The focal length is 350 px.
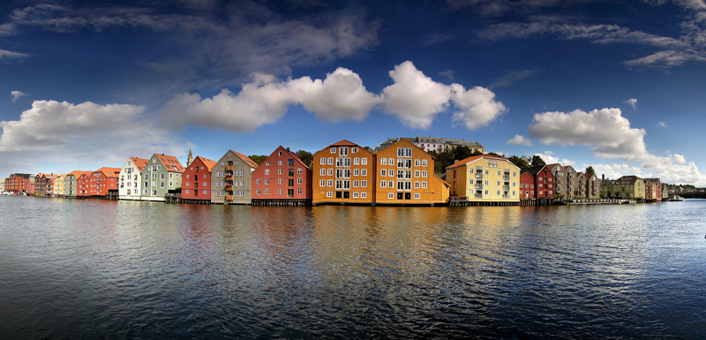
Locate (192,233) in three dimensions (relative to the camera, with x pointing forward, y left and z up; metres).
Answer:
(33.47, 15.32, -6.08)

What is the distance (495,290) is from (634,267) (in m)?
11.6

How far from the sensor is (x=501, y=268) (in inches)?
792

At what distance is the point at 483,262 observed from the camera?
2134 cm

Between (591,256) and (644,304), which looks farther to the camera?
(591,256)

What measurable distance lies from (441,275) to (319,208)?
54362 millimetres

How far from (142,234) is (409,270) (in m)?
26.4

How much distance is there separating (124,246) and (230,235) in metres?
8.43

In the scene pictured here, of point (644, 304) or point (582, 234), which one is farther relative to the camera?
point (582, 234)

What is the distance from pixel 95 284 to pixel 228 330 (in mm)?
9342

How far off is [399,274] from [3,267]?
22.5 metres

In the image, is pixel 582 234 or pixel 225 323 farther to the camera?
pixel 582 234

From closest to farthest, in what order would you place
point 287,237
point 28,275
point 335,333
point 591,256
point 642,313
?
point 335,333, point 642,313, point 28,275, point 591,256, point 287,237

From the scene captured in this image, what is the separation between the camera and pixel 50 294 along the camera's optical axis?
15.2m

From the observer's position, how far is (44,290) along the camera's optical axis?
1578 centimetres

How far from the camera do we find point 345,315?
12977 millimetres

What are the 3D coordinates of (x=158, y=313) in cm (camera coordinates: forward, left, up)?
(1314, 731, -537)

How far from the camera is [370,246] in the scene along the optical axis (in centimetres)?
2623

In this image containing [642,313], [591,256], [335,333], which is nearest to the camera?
[335,333]

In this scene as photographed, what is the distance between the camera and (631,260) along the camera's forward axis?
76.0 feet

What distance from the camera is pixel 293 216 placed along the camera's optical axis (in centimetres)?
5294

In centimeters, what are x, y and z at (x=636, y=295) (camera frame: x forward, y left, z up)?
(1576, -1277, -564)

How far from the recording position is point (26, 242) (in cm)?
2836
